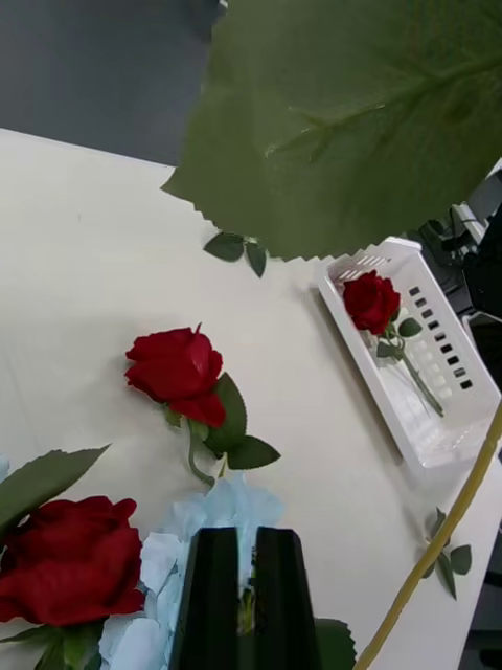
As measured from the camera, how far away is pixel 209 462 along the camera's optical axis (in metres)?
0.379

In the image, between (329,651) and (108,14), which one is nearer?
(329,651)

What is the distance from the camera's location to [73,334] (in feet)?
1.142

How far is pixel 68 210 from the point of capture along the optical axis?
1.331 feet

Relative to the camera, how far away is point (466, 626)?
53.2 cm

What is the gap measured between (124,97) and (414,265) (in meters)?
1.857

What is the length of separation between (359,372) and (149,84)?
7.369 feet

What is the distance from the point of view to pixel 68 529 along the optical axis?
22.3 cm

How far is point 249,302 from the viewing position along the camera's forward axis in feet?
1.767

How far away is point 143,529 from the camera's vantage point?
0.312 m

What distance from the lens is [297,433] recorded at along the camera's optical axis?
48.3 centimetres

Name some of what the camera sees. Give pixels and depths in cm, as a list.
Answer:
- loose green leaf sprig (244,249): 58.5 cm
- red rose (370,302): 61.0 cm

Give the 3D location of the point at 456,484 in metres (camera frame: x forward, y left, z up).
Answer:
(0.700, -0.357, -0.256)

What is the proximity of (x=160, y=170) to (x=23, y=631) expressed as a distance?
1.625ft

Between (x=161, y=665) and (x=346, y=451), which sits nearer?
(x=161, y=665)

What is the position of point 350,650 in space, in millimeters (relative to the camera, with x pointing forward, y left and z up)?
(214, -54, -167)

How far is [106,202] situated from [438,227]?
324.5 cm

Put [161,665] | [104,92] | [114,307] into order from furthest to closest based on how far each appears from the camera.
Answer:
[104,92], [114,307], [161,665]
